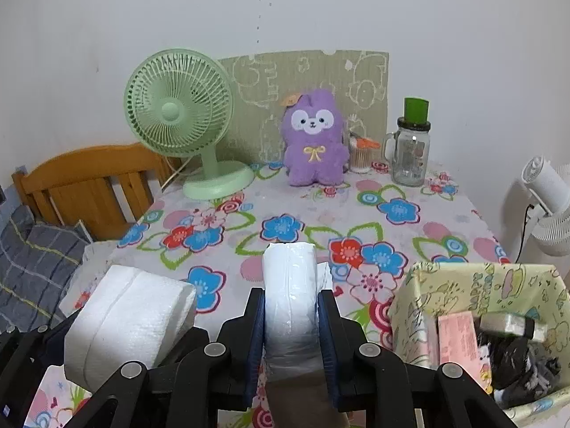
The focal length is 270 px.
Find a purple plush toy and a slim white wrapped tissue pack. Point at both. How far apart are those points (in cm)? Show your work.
Purple plush toy: at (315, 139), depth ≈ 54.5 cm
Slim white wrapped tissue pack: at (291, 294), depth ≈ 11.3 cm
Offset in the image plane ≈ 22.1 cm
Depth offset = 54.5 - 11.3 = 43.2 cm
Distance = sqrt(offset in the image plane^2 + depth offset^2) = sqrt(22.1^2 + 43.2^2) = 48.5 cm
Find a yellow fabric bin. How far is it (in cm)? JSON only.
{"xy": [488, 280], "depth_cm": 22.5}
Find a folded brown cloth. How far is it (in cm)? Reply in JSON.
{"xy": [306, 418], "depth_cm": 9.2}
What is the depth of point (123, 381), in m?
0.058
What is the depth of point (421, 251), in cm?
39.0
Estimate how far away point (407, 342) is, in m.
0.198
